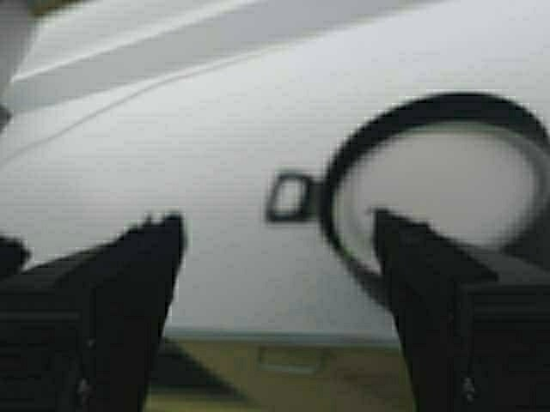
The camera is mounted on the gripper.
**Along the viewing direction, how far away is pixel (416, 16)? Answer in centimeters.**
~78.9 cm

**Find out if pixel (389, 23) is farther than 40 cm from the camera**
yep

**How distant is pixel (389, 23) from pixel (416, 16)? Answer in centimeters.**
~3.9 cm

